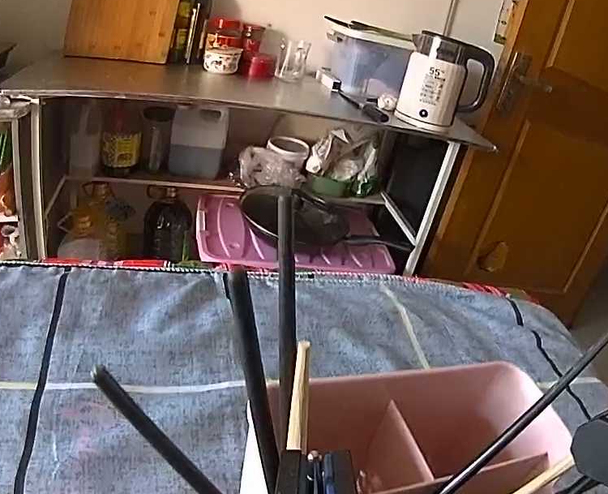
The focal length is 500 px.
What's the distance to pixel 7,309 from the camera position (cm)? Approximately 38.6 centimetres.
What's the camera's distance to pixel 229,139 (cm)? Approximately 152.7 centimetres.
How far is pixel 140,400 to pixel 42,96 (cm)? Approximately 88.3 centimetres.
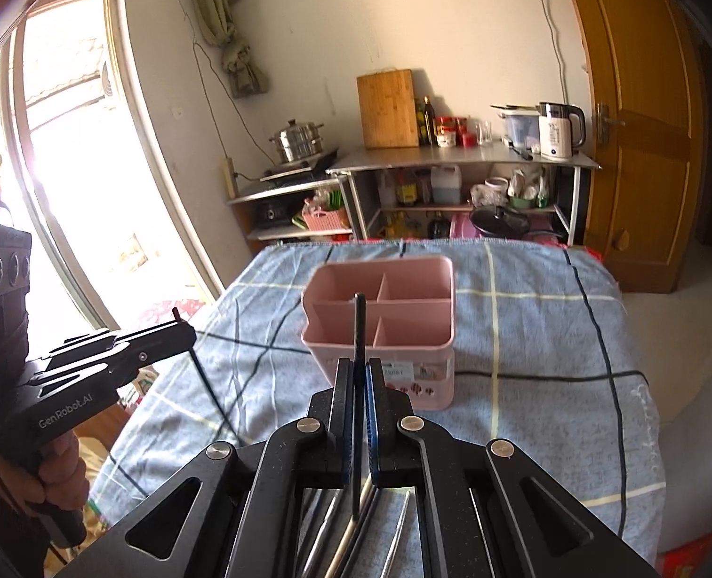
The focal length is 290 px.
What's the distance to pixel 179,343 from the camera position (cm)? Approximately 14.9 centimetres.
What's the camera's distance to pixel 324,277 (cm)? Approximately 32.8 centimetres.
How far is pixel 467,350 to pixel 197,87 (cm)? Approximately 173.7 centimetres.
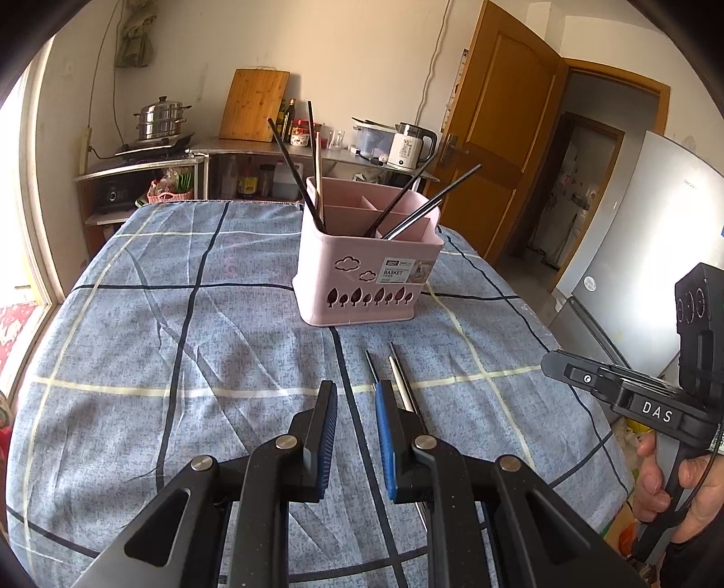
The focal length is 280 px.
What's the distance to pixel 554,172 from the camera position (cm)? Approximately 231.6 centimetres.
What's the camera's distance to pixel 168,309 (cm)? Approximately 26.5 centimetres.
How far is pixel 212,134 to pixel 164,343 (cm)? Approximately 154.5 centimetres.
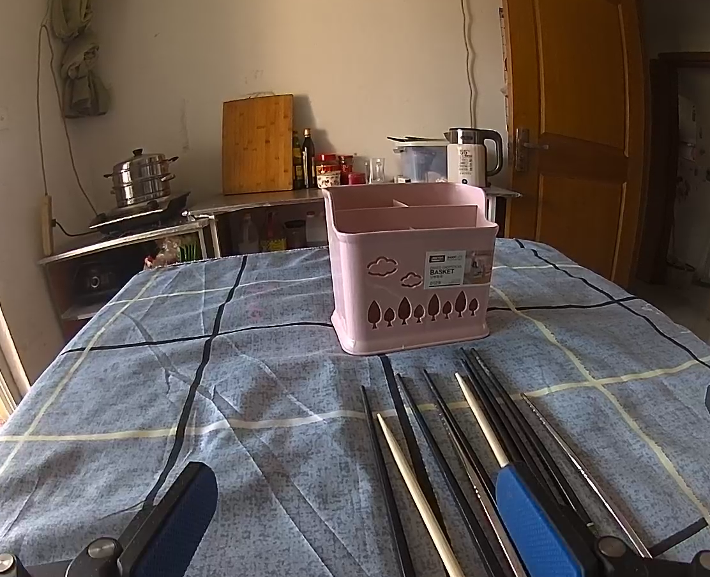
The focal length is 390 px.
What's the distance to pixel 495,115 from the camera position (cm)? Approximately 171.8 centimetres.
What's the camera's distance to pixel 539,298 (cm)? Approximately 45.0 centimetres.
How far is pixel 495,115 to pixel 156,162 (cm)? Approximately 152.2 centimetres.
